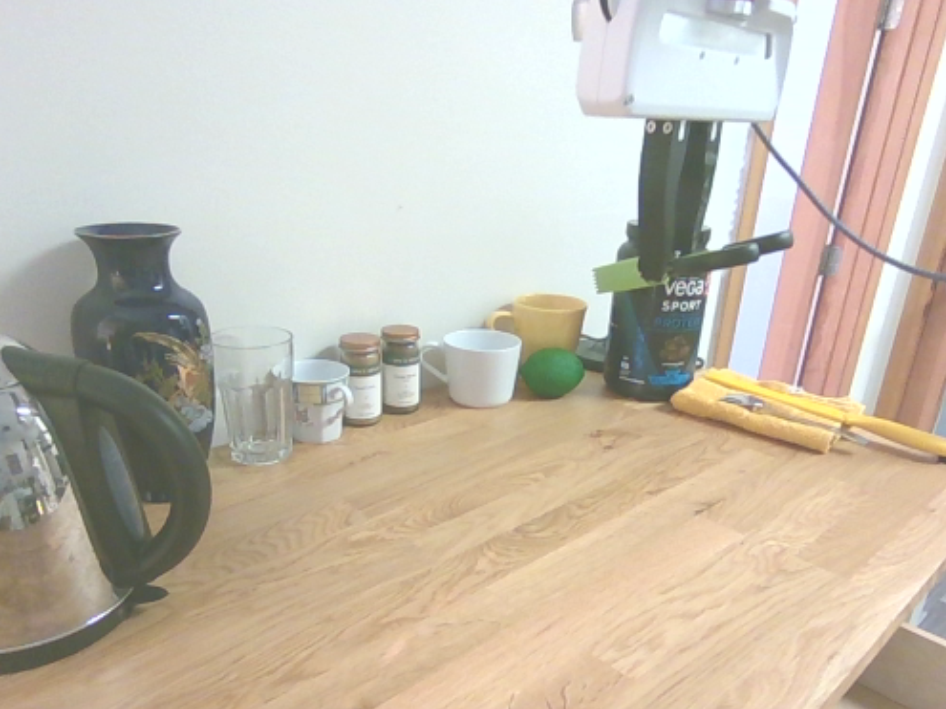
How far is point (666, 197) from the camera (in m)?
0.488
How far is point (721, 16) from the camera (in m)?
0.450
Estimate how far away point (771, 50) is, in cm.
50.7
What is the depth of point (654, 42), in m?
0.411
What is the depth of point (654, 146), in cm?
47.7
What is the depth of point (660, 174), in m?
0.484
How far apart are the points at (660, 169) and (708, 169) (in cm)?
4.8
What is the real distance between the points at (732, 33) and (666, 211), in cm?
11.4
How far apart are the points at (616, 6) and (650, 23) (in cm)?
2.1
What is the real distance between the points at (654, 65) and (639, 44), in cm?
2.0
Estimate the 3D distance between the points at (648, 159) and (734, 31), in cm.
9.3
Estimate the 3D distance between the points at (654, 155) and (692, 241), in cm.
7.2
